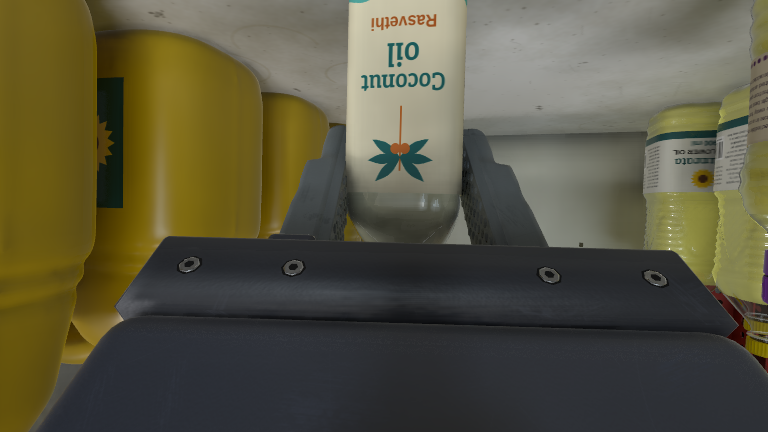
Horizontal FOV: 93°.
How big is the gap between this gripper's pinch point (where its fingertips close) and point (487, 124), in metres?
0.402

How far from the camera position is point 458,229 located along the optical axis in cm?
63.1

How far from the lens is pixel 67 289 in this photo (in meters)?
0.203

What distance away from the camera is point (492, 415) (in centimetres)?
5.1

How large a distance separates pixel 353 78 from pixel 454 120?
38mm

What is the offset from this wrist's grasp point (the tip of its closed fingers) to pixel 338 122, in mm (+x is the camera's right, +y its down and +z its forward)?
(-76, -107, 376)

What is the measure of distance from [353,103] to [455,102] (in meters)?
0.035

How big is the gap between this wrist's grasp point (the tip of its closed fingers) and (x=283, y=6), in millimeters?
136

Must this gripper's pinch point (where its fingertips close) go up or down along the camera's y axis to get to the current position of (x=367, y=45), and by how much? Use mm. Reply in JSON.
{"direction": "up", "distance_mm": 29}

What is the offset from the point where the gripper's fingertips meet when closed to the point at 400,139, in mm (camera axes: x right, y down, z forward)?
(-4, 4, -37)

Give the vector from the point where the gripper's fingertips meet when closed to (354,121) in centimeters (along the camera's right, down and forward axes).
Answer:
(-2.0, -0.3, -3.3)

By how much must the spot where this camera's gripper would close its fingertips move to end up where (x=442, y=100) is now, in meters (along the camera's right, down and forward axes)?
(0.010, -0.009, -0.039)

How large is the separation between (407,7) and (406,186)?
0.196 feet

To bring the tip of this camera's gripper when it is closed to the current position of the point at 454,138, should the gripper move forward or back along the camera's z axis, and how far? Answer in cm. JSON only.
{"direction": "back", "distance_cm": 3.8}

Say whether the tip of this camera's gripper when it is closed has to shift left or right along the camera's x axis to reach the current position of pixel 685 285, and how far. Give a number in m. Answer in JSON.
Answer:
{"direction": "right", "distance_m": 0.049}

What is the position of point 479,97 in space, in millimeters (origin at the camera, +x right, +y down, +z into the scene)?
(103, -128, 398)

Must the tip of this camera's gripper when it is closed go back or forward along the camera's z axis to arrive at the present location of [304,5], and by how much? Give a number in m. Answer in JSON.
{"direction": "forward", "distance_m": 0.061}

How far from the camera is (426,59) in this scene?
0.122 meters

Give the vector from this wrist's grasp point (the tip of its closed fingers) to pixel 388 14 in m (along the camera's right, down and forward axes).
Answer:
(-0.008, -0.038, -0.037)

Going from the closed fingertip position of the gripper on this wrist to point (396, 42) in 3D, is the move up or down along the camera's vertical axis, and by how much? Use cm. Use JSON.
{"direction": "up", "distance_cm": 2.9}
